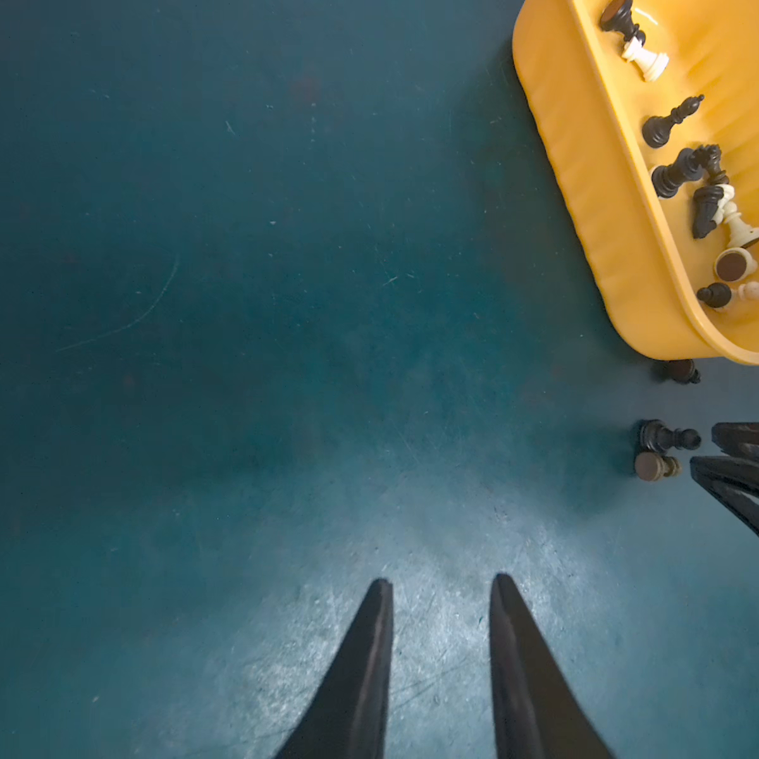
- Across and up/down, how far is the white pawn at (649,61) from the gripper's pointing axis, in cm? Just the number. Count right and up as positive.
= [+14.2, +13.2]
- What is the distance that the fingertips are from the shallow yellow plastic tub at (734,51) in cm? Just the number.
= 36.0
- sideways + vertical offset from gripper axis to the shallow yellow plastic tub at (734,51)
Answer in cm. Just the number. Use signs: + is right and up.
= [+19.2, +13.7]
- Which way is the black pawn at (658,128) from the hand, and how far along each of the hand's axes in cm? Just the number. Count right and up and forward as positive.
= [+14.3, +9.5, +25.3]
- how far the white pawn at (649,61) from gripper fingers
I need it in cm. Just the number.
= 34.1
